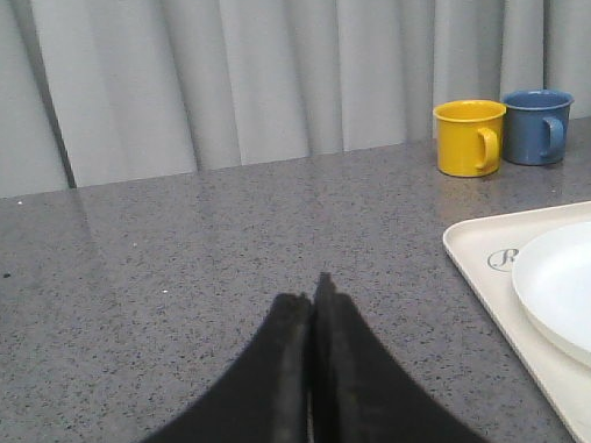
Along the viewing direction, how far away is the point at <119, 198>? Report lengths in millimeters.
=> 684 mm.
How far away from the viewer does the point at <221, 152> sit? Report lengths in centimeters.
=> 74 cm.
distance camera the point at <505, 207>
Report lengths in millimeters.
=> 551 mm.
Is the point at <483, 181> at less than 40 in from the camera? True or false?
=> True.
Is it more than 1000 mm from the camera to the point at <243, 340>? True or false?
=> False.
